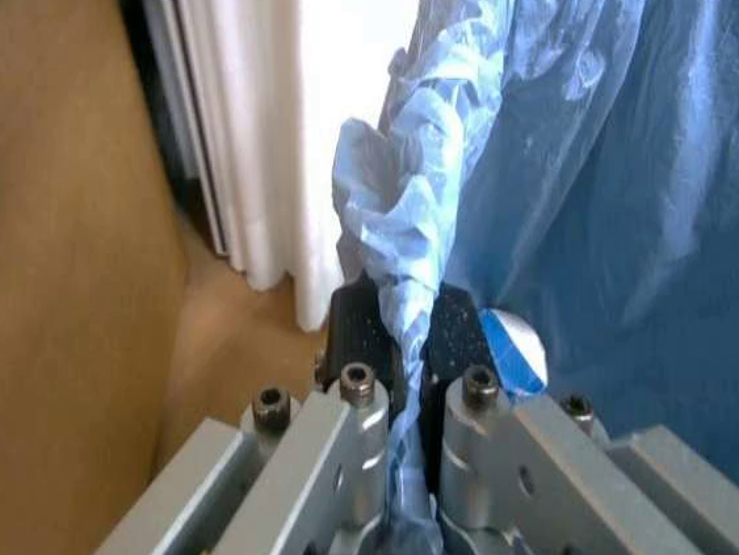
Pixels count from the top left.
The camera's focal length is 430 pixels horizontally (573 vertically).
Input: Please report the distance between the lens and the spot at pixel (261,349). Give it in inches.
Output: The z-distance from the camera to the spot at pixel (261,349) is 20.6 inches.
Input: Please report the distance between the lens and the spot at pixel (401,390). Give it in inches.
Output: The z-distance from the camera to the spot at pixel (401,390) is 4.1 inches.
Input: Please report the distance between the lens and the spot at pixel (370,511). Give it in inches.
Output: The z-distance from the camera to the spot at pixel (370,511) is 3.8 inches.
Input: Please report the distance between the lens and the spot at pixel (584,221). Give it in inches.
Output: The z-distance from the camera to the spot at pixel (584,221) is 8.7 inches.
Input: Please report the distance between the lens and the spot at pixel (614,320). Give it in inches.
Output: The z-distance from the camera to the spot at pixel (614,320) is 9.2 inches.
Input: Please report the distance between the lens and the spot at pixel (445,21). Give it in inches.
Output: The z-distance from the camera to the spot at pixel (445,21) is 5.0 inches.
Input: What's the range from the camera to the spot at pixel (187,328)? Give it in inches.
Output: In camera coordinates, the spot at pixel (187,328) has a depth of 20.6 inches.
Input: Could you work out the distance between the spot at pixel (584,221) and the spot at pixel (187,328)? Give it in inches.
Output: The real-world distance between the spot at pixel (584,221) and the spot at pixel (187,328) is approximately 18.1 inches.
